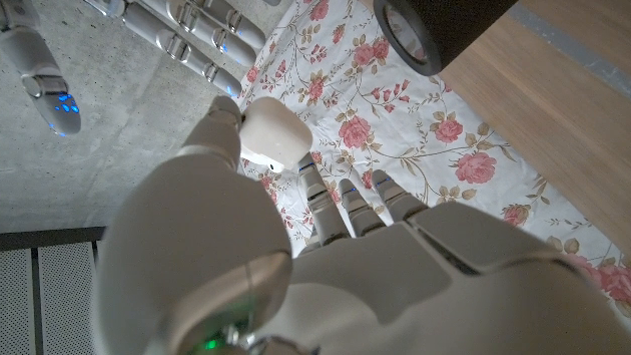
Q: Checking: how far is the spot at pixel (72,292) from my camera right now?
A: 38 inches.
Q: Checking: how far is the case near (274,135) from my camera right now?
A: 6 inches.
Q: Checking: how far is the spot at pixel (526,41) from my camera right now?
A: 9 inches.
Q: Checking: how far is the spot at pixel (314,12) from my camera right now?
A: 27 inches.
